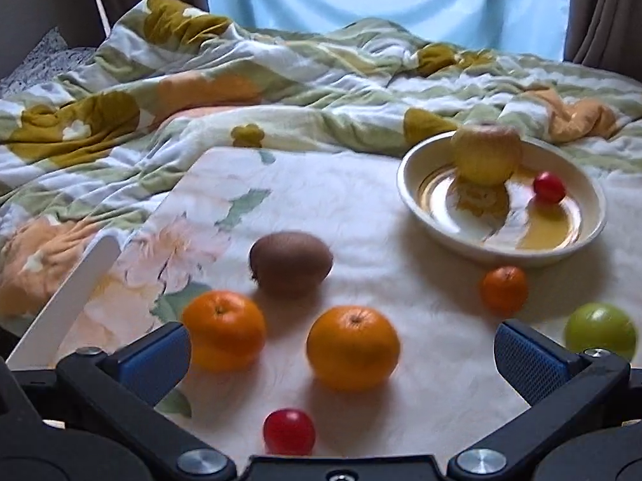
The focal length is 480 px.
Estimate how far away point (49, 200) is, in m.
0.781
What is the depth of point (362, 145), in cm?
88.4
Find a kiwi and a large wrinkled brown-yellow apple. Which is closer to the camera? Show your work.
Kiwi: at (290, 262), depth ≈ 34.1 cm
Large wrinkled brown-yellow apple: at (485, 150), depth ≈ 42.0 cm
Comparison: 34.1 < 42.0
Closer: kiwi
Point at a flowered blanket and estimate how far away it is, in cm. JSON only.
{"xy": [0, 205], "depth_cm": 75.9}
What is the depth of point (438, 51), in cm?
125.0
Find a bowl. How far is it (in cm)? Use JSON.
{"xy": [492, 225], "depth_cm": 41.1}
